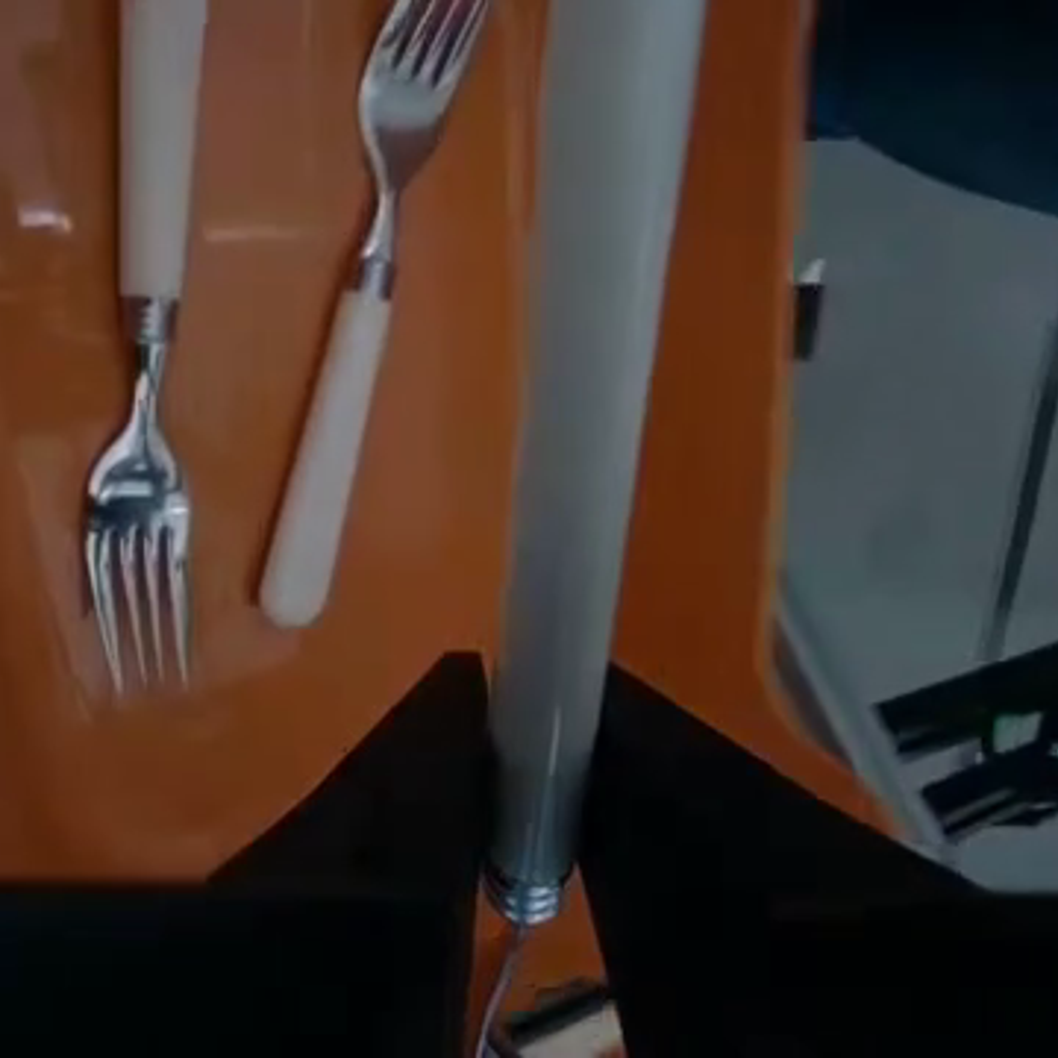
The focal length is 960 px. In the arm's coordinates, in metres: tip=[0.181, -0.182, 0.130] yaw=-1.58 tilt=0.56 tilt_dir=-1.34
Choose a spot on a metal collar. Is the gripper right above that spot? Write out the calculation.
Metal collar: at (527, 906)
Going straight down, the gripper lands at: (184, 505)
Gap right in the image ≈ -0.015 m, after correcting for the viewing angle (in raw pixels, the point is right of the landing spot)
Gap up in the image ≈ -0.010 m
Image right, in the arm's axes = (cos(yaw), sin(yaw)) = (cos(-1.58), sin(-1.58)) = (-0.009, -1.000)
Image up, in the arm's axes = (-sin(yaw), cos(yaw)) = (1.000, -0.009)
Move = gap right × image right + gap up × image up = -0.015 × (-0.009, -1.000) + (-0.010) × (1.000, -0.009) = (-0.010, 0.015) m
Target = tip + move = (0.181, -0.182) + (-0.010, 0.015) = (0.171, -0.167) m
Distance to move = √((-0.010)² + 0.015²) = 0.018 m
Lined up (within 0.02 m)? 0.018 < 0.02, so yes
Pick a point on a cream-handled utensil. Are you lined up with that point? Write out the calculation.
Cream-handled utensil: at (589, 383)
Going straight down, the gripper lands at: (184, 505)
Gap right in the image ≈ -0.016 m, after correcting for the viewing angle (in raw pixels, the point is right of the landing spot)
Gap up in the image ≈ 0.039 m
Image right, in the arm's axes = (cos(yaw), sin(yaw)) = (cos(-1.58), sin(-1.58)) = (-0.009, -1.000)
Image up, in the arm's axes = (-sin(yaw), cos(yaw)) = (1.000, -0.009)
Move = gap right × image right + gap up × image up = -0.016 × (-0.009, -1.000) + 0.039 × (1.000, -0.009) = (0.039, 0.016) m
Target = tip + move = (0.181, -0.182) + (0.039, 0.016) = (0.220, -0.166) m
Distance to move = √(0.039² + 0.016²) = 0.042 m
Lined up (within 0.02 m)? 0.042 ≥ 0.02, so no
